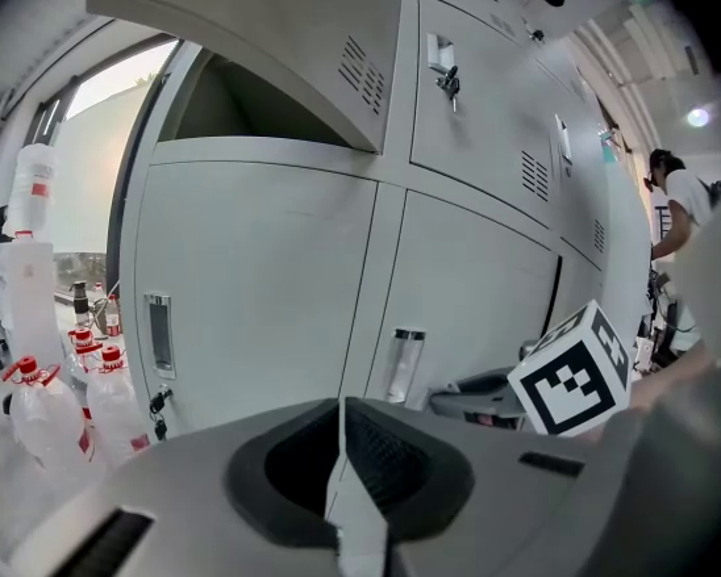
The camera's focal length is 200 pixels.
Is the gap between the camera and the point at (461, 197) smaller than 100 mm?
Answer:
no
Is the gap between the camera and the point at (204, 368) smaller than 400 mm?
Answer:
yes
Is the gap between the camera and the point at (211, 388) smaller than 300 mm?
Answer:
yes
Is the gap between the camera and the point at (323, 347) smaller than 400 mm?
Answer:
yes
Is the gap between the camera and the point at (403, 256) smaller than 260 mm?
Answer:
yes
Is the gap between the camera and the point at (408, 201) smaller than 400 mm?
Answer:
yes
